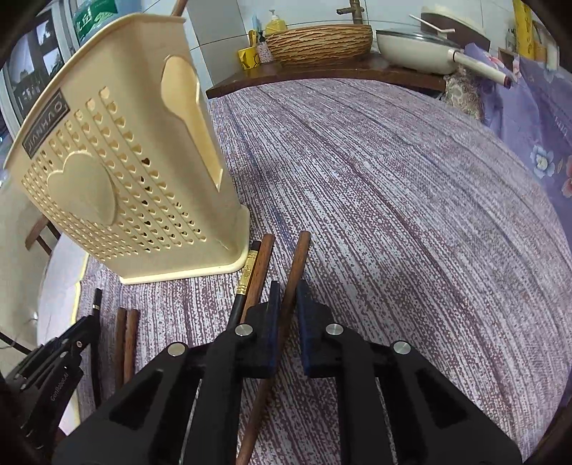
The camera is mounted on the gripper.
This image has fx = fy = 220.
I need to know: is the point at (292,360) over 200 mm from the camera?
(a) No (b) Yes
a
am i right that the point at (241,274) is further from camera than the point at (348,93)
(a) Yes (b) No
b
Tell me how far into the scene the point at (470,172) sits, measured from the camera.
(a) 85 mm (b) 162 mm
b
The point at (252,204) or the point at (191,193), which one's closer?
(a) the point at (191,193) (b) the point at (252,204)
a
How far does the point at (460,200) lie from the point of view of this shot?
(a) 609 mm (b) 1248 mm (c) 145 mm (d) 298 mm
c
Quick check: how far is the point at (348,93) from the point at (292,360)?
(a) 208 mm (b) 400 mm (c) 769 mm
b
